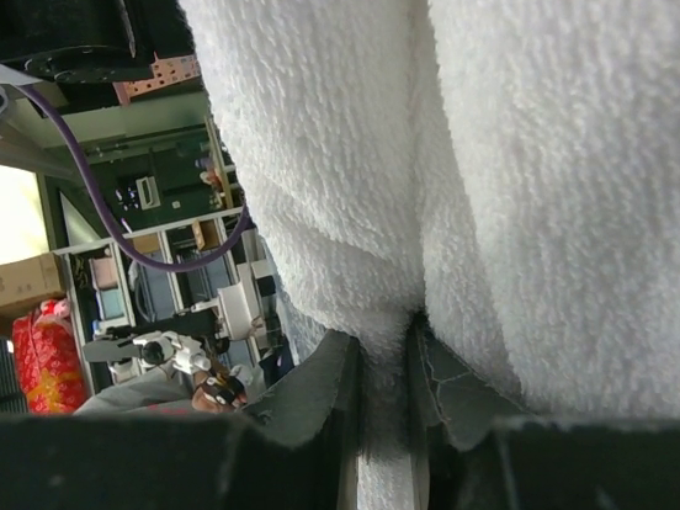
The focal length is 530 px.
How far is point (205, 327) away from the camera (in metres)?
1.069

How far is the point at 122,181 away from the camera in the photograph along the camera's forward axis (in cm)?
402.3

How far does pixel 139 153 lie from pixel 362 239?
14.127 ft

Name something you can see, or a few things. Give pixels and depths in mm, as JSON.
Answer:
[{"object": "cardboard box", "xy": [5, 286], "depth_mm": 3132}]

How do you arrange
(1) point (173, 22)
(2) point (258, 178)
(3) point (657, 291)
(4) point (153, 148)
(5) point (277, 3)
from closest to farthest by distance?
1. (3) point (657, 291)
2. (5) point (277, 3)
3. (2) point (258, 178)
4. (1) point (173, 22)
5. (4) point (153, 148)

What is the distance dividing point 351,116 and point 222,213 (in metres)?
3.455

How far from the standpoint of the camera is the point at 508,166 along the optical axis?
75 mm

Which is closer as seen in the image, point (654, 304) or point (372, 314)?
point (654, 304)

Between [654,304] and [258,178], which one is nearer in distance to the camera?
[654,304]

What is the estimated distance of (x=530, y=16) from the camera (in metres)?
0.062

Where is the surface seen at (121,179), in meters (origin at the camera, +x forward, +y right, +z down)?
(4.029, -1.575, -0.550)

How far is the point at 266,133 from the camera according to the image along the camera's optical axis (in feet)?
0.321

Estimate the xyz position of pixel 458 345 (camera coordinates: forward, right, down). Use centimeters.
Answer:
(10.8, 2.5, 1.9)

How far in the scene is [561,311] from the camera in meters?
0.075

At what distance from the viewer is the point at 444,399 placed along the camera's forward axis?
0.269 feet

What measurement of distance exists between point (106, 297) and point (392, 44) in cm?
351.3

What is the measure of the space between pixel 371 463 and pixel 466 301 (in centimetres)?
5.2

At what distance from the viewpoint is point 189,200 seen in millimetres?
4009
